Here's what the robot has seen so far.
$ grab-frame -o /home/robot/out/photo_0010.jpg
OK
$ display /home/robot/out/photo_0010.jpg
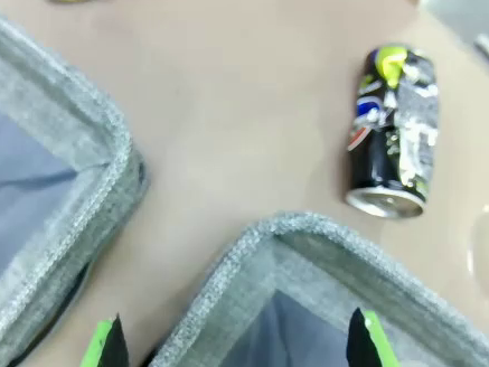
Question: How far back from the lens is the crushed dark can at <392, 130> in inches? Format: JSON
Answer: {"answer_in": 9.6}

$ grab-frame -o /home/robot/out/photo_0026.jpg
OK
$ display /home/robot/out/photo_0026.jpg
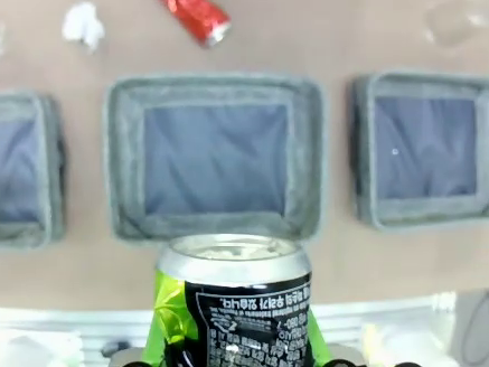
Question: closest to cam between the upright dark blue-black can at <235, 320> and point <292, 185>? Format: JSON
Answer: {"answer": "upright dark blue-black can at <235, 320>"}

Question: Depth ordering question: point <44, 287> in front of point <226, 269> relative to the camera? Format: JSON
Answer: {"answer": false}

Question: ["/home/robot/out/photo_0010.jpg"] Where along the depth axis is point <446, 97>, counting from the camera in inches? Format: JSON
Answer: {"answer_in": 12.2}

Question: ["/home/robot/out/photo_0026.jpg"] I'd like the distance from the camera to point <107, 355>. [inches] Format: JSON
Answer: {"answer_in": 28.6}

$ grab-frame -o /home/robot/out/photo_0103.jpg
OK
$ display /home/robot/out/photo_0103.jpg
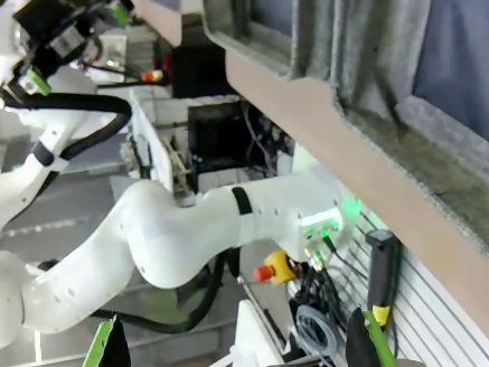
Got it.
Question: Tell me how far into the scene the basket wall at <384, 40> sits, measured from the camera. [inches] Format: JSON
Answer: {"answer_in": 14.1}

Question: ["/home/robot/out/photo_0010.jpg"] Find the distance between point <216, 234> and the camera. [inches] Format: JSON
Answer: {"answer_in": 9.8}

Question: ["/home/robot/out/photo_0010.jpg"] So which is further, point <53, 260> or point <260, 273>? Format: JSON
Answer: {"answer": "point <260, 273>"}

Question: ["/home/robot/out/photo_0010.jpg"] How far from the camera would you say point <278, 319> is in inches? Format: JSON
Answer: {"answer_in": 9.4}

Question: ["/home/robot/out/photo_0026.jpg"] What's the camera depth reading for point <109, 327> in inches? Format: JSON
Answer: {"answer_in": 29.3}

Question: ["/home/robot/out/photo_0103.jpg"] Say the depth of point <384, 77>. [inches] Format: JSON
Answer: {"answer_in": 14.7}

